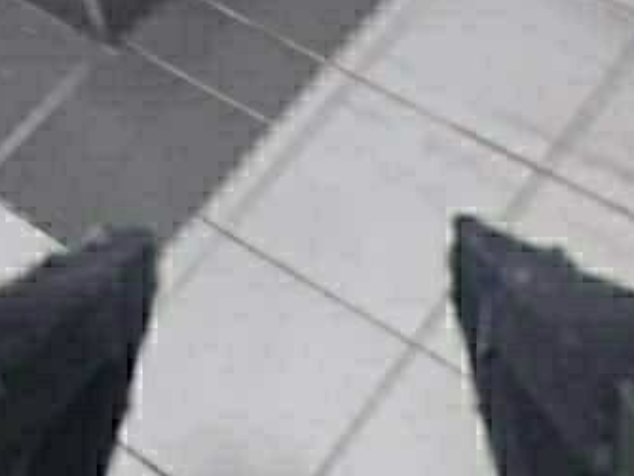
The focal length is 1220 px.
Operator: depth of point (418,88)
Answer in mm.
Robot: About 1543 mm
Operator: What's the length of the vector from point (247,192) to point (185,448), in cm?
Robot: About 32.5 cm
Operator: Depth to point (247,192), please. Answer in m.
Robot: About 1.494 m
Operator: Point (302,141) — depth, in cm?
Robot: About 152.3 cm
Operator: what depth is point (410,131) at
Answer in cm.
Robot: About 151.4 cm
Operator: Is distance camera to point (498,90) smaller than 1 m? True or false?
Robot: False
